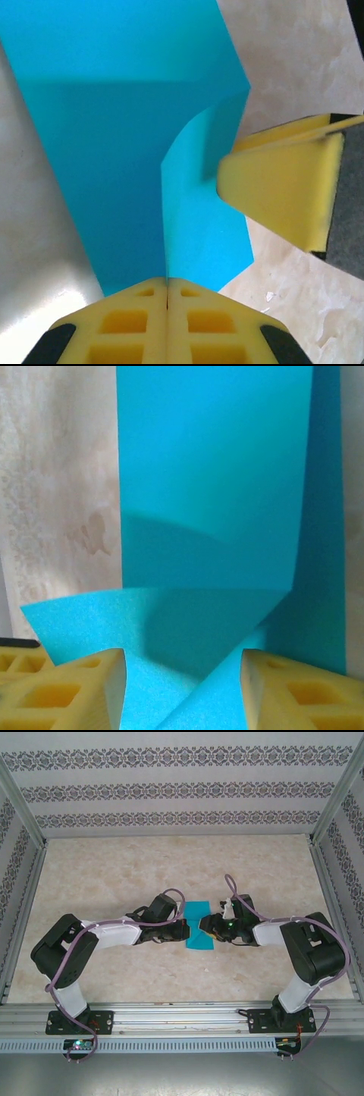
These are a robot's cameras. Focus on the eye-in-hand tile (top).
The range from the camera to the turquoise paper at <117, 152> is 11 cm.
The camera's distance to the spot at <269, 18> is greater than its distance to the spot at <139, 327> by 11 cm.
From the viewpoint of this photo, the spot at <199, 289> is 8 cm away.
